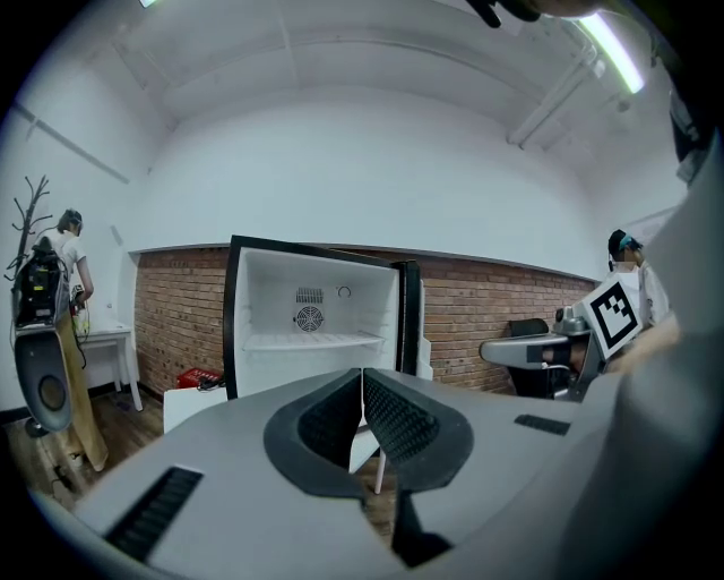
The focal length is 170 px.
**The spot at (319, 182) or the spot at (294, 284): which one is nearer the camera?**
spot at (294, 284)

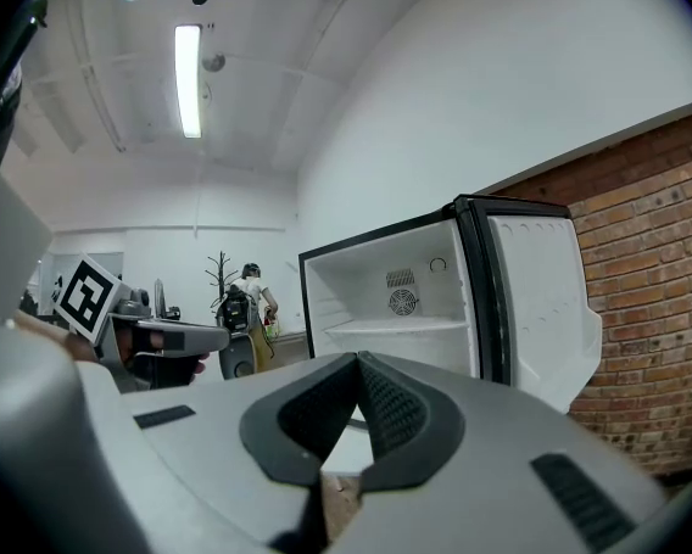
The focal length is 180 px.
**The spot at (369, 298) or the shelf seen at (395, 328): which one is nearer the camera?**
shelf seen at (395, 328)

